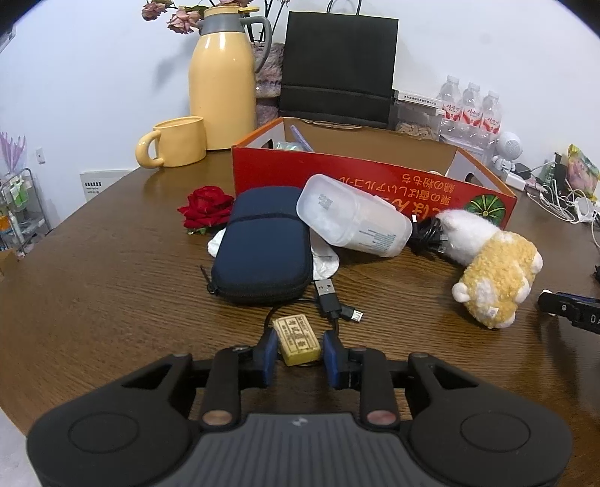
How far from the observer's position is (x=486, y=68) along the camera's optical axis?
0.465m

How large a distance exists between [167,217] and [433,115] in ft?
1.873

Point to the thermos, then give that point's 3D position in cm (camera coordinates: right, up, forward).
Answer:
[221,82], at (-14.8, 35.0, 41.7)

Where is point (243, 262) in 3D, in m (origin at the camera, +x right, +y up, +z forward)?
(-0.039, 0.005, 0.189)

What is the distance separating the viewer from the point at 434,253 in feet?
0.865

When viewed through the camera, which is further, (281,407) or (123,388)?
(281,407)

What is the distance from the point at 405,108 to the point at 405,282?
486mm

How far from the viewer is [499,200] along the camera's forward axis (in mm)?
246

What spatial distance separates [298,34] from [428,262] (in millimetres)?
580

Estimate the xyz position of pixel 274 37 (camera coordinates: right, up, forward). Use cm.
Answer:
(-7.2, 62.1, 54.4)

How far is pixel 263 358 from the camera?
0.351 feet

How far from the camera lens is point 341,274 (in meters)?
0.231

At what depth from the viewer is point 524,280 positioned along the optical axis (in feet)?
0.522

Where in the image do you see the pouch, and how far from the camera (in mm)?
(263,247), 199 mm

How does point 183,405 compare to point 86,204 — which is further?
point 86,204

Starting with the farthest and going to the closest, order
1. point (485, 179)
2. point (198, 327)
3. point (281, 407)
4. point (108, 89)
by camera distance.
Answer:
point (108, 89) → point (485, 179) → point (198, 327) → point (281, 407)

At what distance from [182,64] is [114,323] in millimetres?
824

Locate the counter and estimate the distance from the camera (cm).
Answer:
[94, 285], 20.3 cm

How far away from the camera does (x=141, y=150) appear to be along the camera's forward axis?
0.368 meters

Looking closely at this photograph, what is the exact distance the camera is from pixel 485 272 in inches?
6.84
